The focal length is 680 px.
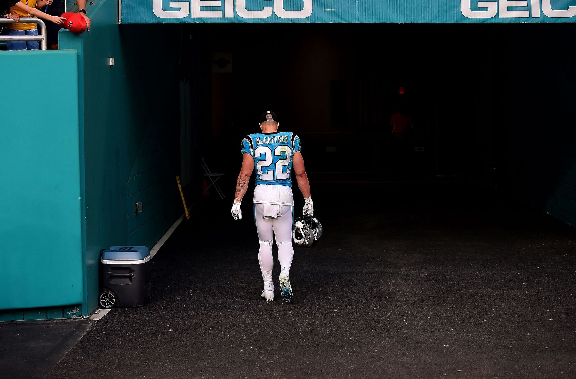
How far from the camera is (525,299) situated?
21.8 feet

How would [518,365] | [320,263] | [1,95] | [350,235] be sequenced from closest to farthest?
[518,365] < [1,95] < [320,263] < [350,235]

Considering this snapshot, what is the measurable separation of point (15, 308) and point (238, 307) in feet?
6.52

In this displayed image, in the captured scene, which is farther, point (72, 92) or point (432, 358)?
point (72, 92)

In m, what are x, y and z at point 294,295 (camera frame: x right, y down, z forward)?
(0.07, 1.09, 6.89)

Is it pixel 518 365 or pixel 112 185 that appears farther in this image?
pixel 112 185

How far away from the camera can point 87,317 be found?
613 cm

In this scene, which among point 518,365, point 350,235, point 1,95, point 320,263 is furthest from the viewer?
point 350,235

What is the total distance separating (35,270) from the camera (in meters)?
5.97

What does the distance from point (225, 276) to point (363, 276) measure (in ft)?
5.20

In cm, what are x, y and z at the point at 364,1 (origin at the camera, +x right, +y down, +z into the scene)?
(84, -206, 737)

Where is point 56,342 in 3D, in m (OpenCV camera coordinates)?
(-1.86, 1.24, 5.47)

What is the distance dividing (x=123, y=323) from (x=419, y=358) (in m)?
2.59

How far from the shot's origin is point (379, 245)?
9573mm

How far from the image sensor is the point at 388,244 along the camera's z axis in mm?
9681

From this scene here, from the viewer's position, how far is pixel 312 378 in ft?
15.2

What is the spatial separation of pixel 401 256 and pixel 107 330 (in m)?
4.32

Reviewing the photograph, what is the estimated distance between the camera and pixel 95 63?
645cm

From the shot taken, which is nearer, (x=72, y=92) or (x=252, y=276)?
(x=72, y=92)

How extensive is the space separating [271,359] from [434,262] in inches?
154

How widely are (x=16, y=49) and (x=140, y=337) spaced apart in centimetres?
321

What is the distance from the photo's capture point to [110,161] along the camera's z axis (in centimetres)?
705

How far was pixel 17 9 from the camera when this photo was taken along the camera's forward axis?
272 inches
